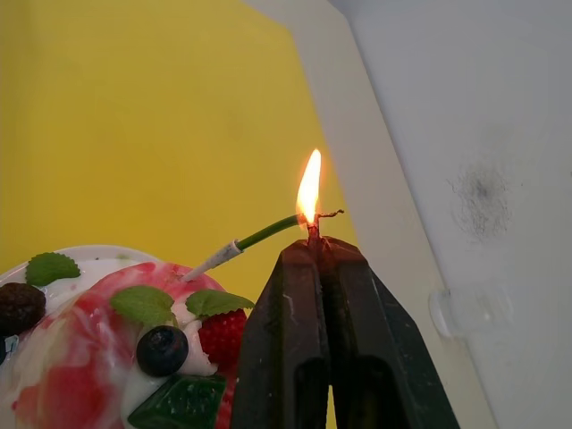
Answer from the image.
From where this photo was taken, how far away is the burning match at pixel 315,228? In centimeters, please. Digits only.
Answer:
10.3
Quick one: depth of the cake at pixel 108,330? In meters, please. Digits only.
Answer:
0.105
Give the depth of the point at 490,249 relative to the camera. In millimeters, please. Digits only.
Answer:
550
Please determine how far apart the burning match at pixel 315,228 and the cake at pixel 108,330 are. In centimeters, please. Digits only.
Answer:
7.0
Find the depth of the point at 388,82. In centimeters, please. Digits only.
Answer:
68.1
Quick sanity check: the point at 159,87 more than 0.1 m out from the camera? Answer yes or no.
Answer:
yes
